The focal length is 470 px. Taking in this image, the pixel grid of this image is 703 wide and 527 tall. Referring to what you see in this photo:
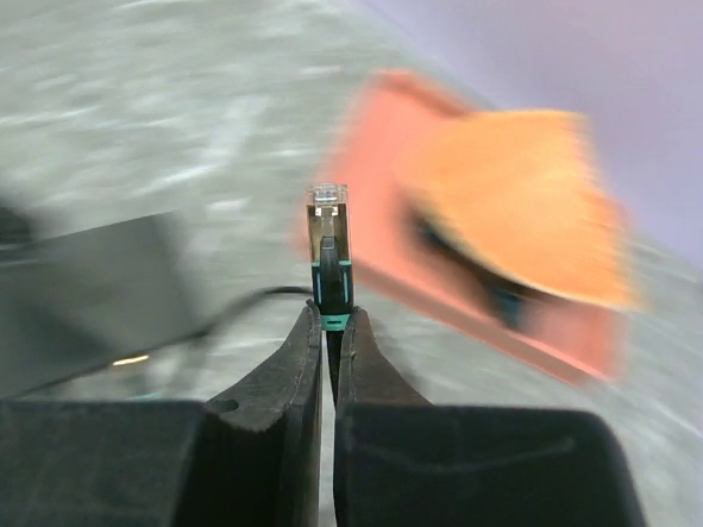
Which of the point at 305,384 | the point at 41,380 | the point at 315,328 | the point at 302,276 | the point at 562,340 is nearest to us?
the point at 305,384

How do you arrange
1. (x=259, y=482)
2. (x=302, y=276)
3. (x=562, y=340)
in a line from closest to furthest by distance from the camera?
(x=259, y=482), (x=302, y=276), (x=562, y=340)

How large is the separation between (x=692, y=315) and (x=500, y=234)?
1.199 feet

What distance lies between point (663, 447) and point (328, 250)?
577mm

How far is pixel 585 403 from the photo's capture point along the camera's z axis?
503 mm

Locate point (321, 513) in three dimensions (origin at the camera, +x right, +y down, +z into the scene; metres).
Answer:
(-0.006, 0.054, 0.100)

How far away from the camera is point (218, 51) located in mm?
464

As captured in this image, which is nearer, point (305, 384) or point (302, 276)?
point (305, 384)

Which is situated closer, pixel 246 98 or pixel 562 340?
pixel 246 98

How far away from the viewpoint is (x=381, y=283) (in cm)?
43.3

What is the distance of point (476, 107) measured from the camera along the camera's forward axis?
57.5cm

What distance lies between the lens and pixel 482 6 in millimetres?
479

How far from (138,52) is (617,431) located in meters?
0.625

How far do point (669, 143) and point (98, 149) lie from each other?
0.579 metres

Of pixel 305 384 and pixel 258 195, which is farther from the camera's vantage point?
pixel 258 195

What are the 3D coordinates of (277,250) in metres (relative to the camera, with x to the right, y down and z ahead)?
(-0.067, -0.012, 0.424)

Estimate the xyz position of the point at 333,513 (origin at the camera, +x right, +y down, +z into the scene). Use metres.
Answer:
(-0.003, 0.036, 0.068)

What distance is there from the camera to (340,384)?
8.6 cm

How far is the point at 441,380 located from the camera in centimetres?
44.6

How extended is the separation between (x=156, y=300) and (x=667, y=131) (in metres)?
0.540

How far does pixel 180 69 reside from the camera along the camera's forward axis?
1.453 feet

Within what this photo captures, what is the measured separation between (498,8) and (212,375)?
1.468ft

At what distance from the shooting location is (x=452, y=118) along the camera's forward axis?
1.720 feet
